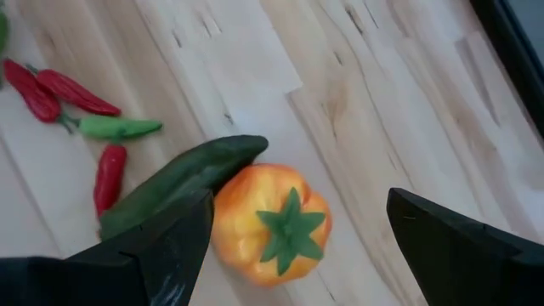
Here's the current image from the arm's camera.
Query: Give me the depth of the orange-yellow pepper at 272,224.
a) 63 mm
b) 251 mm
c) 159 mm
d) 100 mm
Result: c
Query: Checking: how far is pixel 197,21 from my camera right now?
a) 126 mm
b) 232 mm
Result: b
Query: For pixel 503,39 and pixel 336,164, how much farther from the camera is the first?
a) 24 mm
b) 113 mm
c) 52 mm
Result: c
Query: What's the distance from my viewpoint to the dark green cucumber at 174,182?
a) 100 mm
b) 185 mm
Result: b
